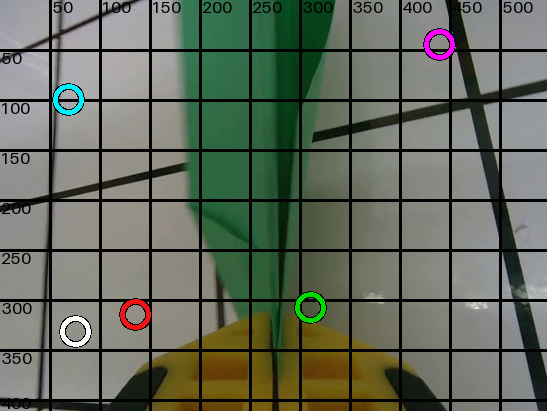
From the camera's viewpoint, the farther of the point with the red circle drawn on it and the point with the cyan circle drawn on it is the point with the cyan circle drawn on it.
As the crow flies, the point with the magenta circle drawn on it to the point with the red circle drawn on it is 161 millimeters.
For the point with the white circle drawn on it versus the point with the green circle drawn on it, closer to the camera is the point with the green circle drawn on it.
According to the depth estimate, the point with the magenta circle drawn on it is 119 millimeters from the camera.
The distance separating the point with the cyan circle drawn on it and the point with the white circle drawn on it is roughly 124 millimeters.
